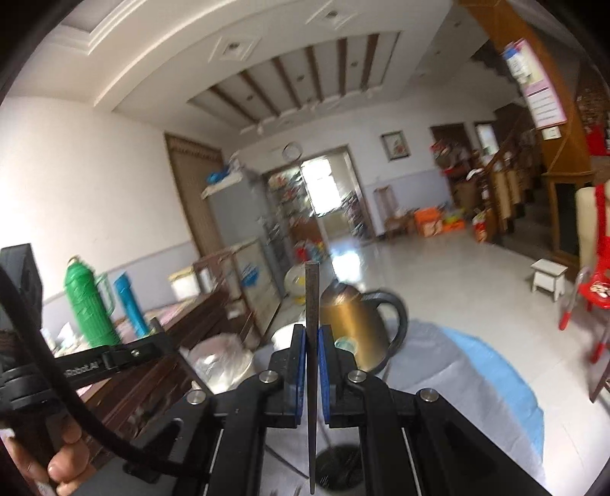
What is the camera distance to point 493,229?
2.325 metres

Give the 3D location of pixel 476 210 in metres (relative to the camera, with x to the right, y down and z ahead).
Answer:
(2.507, -0.875, 2.784)

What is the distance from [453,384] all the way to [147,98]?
9.328 feet

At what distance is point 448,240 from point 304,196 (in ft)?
9.307

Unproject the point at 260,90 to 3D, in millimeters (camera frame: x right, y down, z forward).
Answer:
(-647, -2360, 2390)

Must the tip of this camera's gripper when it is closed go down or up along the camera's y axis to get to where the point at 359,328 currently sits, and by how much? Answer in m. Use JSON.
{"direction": "down", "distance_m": 0.088}

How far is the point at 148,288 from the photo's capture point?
165.0 centimetres

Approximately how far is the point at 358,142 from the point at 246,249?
3256 millimetres

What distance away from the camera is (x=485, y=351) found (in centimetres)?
39.0

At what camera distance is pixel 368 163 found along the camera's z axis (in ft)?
13.599

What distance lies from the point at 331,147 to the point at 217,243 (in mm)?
2886

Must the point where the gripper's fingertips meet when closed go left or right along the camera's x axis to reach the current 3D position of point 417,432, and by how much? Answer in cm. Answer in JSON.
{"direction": "right", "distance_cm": 3.4}

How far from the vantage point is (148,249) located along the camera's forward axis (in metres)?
1.748

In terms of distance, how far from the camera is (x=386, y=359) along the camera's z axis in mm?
498

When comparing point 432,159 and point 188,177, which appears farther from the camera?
point 432,159

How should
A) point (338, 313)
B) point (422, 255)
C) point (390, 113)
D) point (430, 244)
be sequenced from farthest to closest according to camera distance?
point (390, 113), point (430, 244), point (422, 255), point (338, 313)

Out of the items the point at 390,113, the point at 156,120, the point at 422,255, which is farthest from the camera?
the point at 390,113

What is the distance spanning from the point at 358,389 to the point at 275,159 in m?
4.834

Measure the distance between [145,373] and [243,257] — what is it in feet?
5.739

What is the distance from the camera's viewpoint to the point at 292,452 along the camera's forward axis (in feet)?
1.109

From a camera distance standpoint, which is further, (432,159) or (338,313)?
(432,159)

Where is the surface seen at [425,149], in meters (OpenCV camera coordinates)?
(2.361, -2.411, 3.884)

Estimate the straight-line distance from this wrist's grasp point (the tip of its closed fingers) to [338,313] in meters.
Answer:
0.359

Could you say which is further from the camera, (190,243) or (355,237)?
(355,237)

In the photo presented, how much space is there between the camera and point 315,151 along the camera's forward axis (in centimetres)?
418.6

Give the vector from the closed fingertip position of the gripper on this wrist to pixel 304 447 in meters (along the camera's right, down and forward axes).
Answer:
(-0.011, 0.297, 0.217)

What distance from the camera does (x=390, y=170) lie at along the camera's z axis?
13.532 ft
